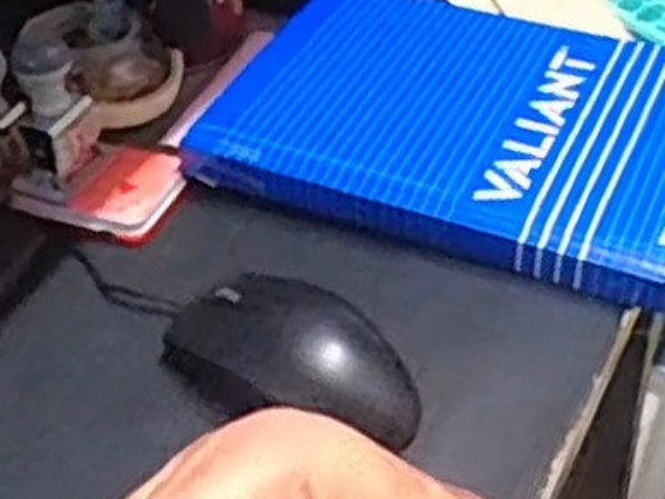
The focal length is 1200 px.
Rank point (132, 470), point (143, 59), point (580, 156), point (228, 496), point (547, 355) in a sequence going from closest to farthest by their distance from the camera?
point (228, 496), point (132, 470), point (547, 355), point (580, 156), point (143, 59)

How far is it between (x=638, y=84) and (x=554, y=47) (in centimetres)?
4.9

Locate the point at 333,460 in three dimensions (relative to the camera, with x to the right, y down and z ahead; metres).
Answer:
(0.000, 0.039, 0.221)

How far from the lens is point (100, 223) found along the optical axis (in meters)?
0.578

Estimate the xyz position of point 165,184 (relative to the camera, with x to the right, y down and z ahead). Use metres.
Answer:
(-0.083, -0.032, 0.591)

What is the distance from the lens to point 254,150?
580 mm

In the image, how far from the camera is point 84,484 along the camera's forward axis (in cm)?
46.1

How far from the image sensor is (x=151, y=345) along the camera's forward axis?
20.51 inches

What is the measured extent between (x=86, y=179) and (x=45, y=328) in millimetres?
93

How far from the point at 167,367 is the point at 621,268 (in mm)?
199

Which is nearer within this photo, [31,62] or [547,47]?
[31,62]

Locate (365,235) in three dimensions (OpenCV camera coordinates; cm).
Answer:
(1.6, -0.7, 56.6)

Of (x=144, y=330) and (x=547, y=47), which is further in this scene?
(x=547, y=47)

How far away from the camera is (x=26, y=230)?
0.573m

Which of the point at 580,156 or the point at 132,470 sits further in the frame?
the point at 580,156

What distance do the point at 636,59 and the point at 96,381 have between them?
331 mm

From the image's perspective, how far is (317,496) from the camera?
21.2 centimetres

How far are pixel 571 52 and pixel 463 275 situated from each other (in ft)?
0.530

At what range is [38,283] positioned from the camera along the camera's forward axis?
0.552 metres

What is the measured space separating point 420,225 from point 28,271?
0.603 feet

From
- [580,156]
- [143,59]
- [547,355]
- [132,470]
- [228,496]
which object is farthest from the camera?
[143,59]

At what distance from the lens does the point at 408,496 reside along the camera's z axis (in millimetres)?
225

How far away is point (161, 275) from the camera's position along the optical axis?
55.1cm
